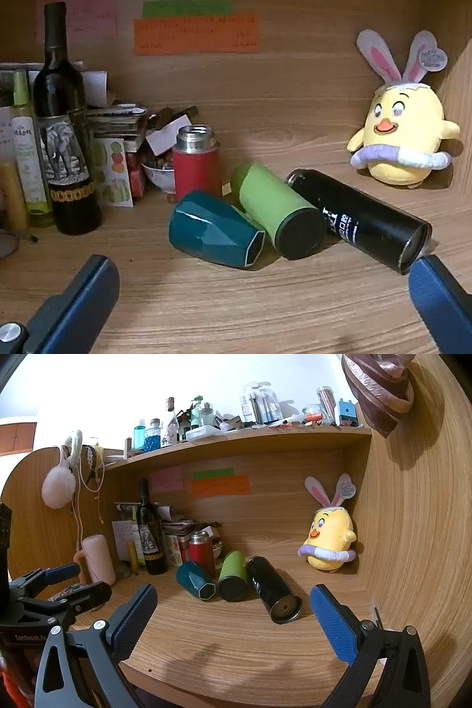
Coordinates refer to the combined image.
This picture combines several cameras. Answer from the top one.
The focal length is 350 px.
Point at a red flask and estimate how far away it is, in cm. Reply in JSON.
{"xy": [197, 161], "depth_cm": 40.3}
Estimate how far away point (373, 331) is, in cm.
27.3
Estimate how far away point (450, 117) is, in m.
0.54
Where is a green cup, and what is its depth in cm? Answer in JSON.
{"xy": [276, 210], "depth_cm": 38.1}
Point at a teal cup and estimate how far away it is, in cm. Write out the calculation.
Position in the image: (213, 230)
Endpoints: (171, 213), (262, 249)
Apparent span = √((262 − 171)² + (249 − 213)²) = 98 px
Physical span ≈ 10.3 cm
Depth = focal length × physical span ÷ apparent span = 350 × 10.3 ÷ 98 = 36.8 cm
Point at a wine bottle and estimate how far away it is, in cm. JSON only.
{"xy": [61, 127], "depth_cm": 35.2}
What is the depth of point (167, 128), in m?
0.50
